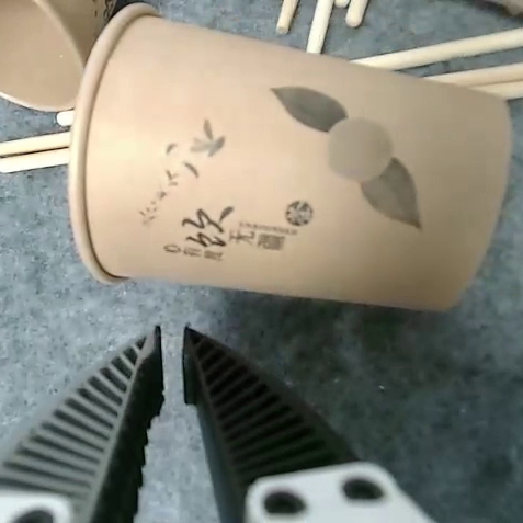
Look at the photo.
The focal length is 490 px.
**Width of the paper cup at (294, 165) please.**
5 cm

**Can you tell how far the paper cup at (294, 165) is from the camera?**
9 cm

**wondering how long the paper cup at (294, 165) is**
8 cm

